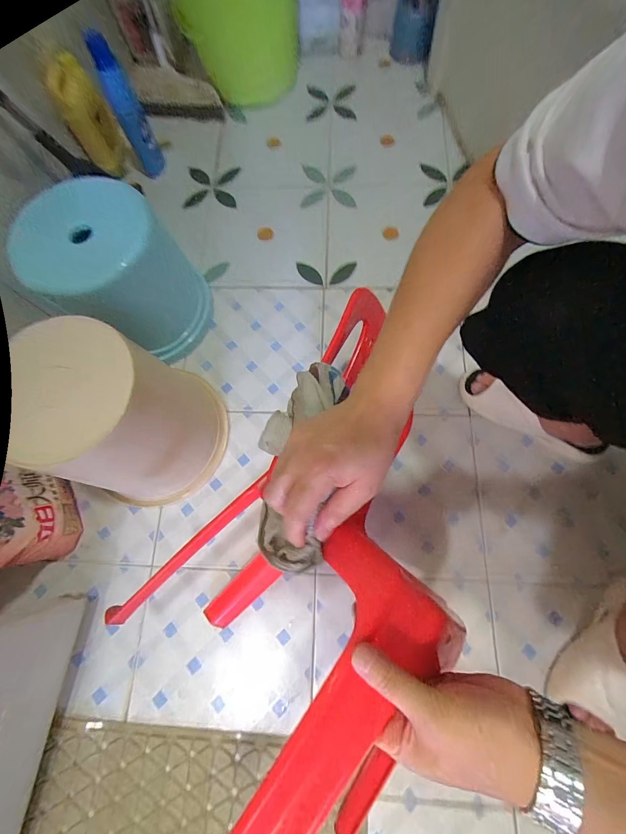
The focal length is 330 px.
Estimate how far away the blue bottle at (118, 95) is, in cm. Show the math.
Edge pixels: (87, 28), (161, 174)
Real size ~ 38.0 cm
Size in pixels = sqrt((161 - 87)**2 + (174 - 28)**2) = 164 px
Depth = focal length * real size / size in pixels = 330 * 38.0 / 164 = 76.5 cm
